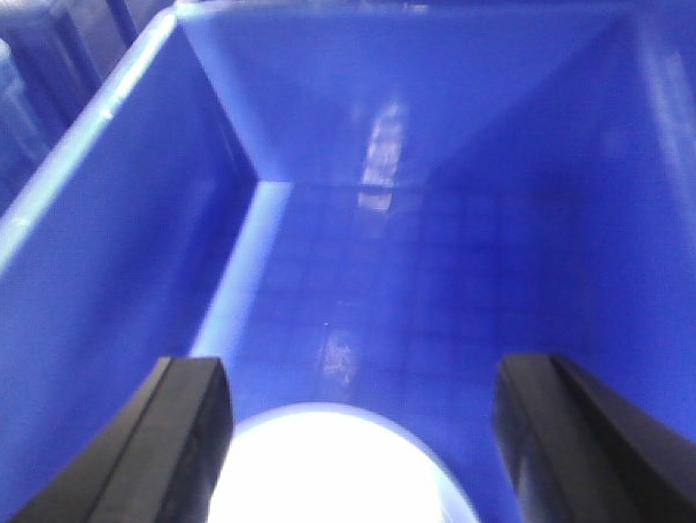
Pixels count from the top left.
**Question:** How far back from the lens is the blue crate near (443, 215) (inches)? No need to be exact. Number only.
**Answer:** 20

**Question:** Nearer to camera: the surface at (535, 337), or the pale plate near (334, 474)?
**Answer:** pale plate near (334, 474)

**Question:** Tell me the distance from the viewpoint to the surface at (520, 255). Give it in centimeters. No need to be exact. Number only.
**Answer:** 46

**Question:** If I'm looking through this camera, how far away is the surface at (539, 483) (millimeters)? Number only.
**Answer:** 89

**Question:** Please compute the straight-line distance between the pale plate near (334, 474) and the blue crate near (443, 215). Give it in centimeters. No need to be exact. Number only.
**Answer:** 25

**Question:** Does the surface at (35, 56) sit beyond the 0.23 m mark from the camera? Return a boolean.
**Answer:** true

